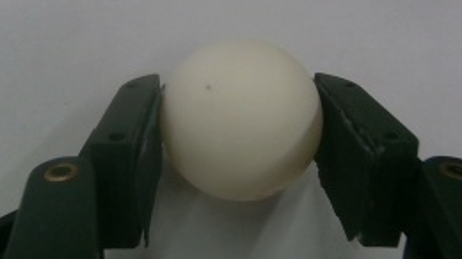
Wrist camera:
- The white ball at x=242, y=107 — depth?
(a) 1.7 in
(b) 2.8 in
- (b) 2.8 in
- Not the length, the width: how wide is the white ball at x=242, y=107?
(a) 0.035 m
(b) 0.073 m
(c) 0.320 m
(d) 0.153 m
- (a) 0.035 m
